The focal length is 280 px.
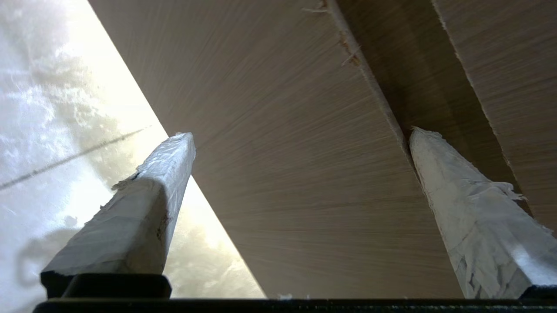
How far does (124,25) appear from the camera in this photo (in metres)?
0.28

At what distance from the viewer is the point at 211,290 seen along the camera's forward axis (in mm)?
494

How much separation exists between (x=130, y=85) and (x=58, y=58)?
109mm

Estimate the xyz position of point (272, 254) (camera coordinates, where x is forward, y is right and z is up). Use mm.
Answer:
(279, -9, -94)

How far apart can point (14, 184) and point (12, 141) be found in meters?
0.06

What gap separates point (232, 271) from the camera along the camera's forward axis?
520 mm

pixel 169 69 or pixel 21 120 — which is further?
pixel 21 120

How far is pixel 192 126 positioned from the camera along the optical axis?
267 millimetres

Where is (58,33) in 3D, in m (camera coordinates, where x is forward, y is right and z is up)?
(0.458, -0.371, 0.212)

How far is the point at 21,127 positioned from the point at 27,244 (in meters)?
0.17

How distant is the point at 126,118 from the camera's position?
48.3 cm

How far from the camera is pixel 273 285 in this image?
12.16 inches

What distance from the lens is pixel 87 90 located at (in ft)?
1.51

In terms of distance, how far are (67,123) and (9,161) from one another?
8.9cm

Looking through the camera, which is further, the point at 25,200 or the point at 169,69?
the point at 25,200

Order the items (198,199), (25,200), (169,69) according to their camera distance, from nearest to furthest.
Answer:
(169,69), (25,200), (198,199)

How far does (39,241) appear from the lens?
391 millimetres

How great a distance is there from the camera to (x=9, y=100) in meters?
0.41

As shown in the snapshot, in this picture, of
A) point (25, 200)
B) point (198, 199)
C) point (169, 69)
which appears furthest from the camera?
point (198, 199)

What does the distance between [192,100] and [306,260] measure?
16.9 centimetres

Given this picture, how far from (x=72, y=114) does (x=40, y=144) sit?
6.5 centimetres

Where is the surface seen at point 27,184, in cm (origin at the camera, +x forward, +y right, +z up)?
(39.7, -36.6, -3.5)
